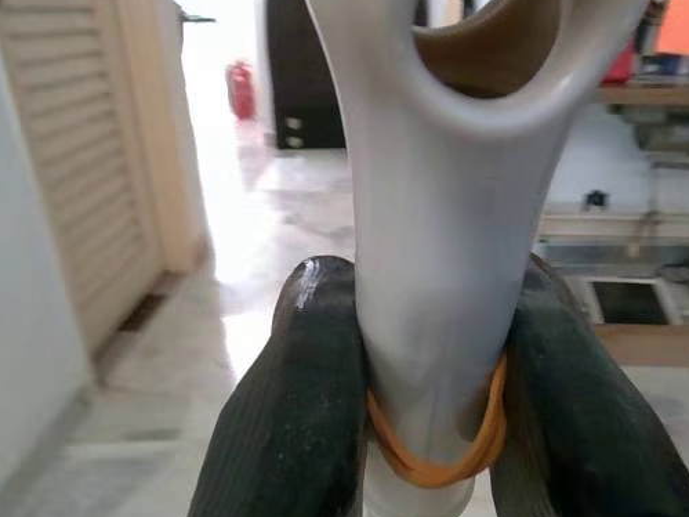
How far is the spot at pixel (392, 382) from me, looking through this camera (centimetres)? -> about 7.3 centimetres
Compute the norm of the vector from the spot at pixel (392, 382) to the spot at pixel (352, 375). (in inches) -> about 0.3 inches
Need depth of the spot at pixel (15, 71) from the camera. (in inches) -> about 49.3 inches
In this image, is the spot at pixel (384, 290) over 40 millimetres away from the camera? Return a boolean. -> true
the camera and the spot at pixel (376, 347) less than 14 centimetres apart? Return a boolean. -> true
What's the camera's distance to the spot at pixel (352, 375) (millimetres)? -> about 66 millimetres
